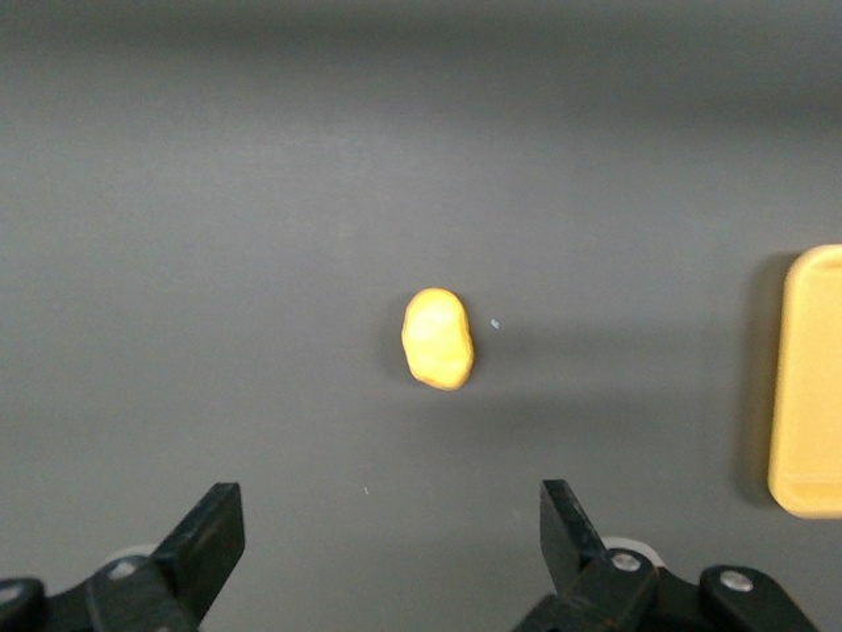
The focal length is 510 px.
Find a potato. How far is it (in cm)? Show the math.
Pixel: (436, 339)
Endpoints: (426, 289), (446, 389)
Size in pixels = √((446 − 426)² + (389 − 289)²) = 102 px
Real size ≈ 9.5 cm
Depth = focal length × real size / size in pixels = 510 × 9.5 / 102 = 47.5 cm
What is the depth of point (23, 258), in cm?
49.9
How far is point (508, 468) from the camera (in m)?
0.53
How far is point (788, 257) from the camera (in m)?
0.49
